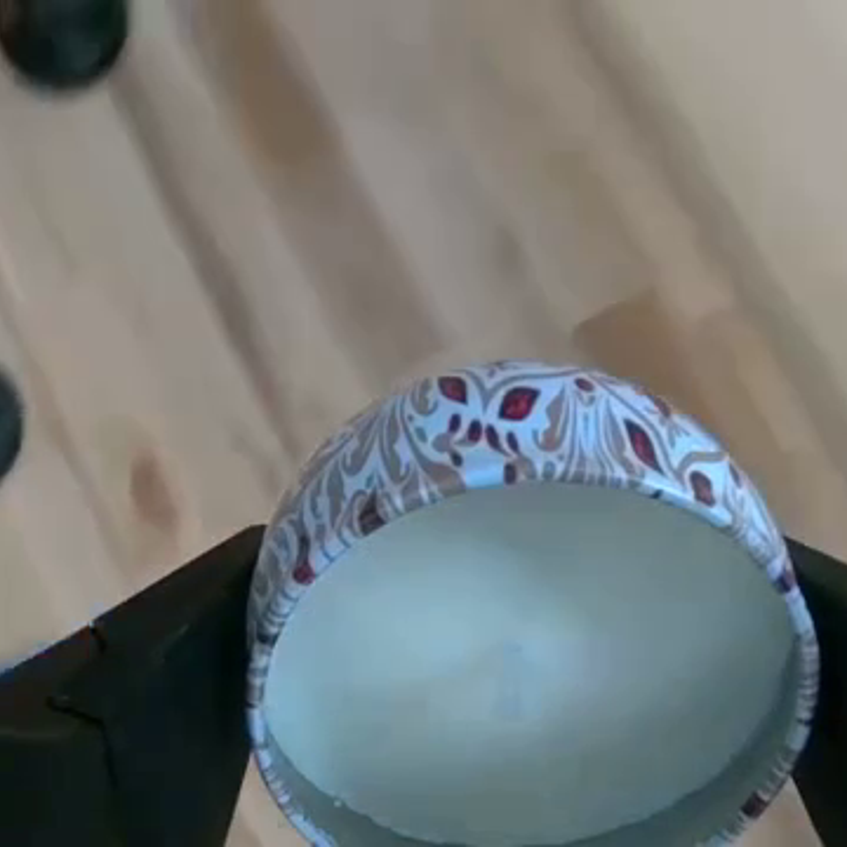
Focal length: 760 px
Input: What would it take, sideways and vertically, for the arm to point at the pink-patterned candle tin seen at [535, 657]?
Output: Right: 0.0 inches, down: 0.1 inches.
